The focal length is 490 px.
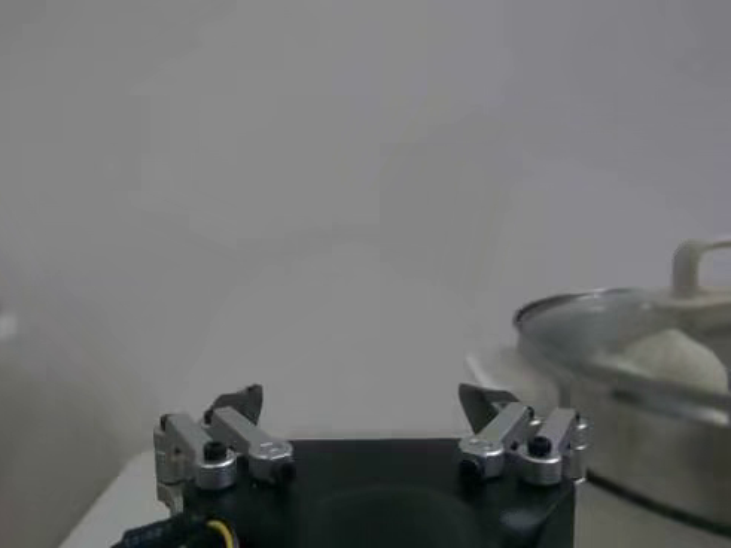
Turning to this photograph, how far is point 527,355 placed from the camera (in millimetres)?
347

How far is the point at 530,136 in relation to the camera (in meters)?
0.62

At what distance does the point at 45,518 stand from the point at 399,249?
0.62 metres

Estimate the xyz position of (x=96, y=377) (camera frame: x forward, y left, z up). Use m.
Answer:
(0.629, 0.361, -0.138)

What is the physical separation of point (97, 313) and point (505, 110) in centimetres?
57.9

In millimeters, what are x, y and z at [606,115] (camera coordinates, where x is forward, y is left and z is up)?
(616, -295, 194)

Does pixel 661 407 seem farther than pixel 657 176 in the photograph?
No

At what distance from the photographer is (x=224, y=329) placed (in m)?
0.63

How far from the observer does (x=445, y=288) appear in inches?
25.20

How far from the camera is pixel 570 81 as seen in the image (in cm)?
61.0

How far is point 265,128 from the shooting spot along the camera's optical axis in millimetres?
597

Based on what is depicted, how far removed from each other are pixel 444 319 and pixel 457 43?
34.0cm

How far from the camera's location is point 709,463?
0.25 m

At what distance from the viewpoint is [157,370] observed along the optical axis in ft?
2.08

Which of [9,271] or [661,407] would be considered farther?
[9,271]

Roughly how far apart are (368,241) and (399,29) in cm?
25.8

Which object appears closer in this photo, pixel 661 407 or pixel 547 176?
pixel 661 407

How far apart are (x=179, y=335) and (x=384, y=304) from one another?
0.27 m

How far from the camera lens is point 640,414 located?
0.27m

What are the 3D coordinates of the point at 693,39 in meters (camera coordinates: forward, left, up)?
(0.611, -0.394, 0.282)

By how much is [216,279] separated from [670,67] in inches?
24.34
